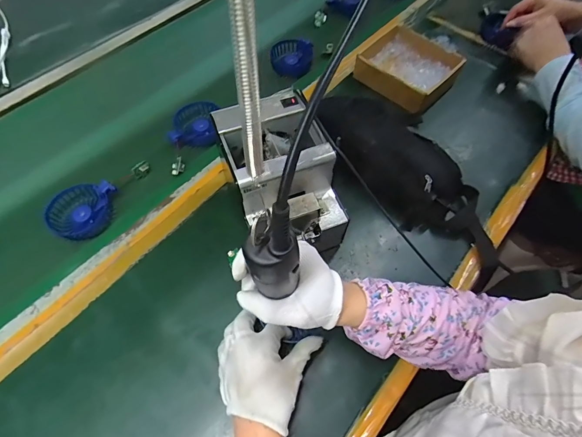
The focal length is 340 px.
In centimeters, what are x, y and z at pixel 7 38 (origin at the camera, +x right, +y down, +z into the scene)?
(-60.1, -38.0, 71.6)

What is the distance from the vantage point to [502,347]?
12.13 inches

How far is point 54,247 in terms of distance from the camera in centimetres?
52.9

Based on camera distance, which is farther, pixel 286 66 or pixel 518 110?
pixel 286 66

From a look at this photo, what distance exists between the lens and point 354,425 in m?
0.388

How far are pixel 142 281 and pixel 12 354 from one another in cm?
17.1

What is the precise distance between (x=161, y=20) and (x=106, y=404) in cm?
74.6

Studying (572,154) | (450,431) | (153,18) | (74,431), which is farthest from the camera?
(153,18)

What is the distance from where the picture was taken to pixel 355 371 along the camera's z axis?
16.43 inches

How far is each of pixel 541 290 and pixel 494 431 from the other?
1.018 m

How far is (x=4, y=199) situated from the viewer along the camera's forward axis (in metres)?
0.545

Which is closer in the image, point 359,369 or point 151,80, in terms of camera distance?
point 359,369

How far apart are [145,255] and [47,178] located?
0.245 meters

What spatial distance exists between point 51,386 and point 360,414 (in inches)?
14.64

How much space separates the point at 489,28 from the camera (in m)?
0.613

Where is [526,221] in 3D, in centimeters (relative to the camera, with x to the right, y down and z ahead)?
(54.6, 0.7, 78.2)

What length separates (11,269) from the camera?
52.1 cm

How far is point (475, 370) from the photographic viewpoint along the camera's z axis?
1.149 feet

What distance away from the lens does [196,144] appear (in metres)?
0.564

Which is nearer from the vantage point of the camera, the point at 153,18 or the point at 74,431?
the point at 74,431

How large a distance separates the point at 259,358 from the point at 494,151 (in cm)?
46.6

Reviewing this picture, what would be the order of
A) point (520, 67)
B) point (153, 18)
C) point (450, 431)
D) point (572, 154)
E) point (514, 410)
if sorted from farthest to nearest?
point (153, 18) > point (520, 67) > point (572, 154) > point (450, 431) > point (514, 410)

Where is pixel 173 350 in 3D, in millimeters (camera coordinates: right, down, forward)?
(-150, 168, 429)
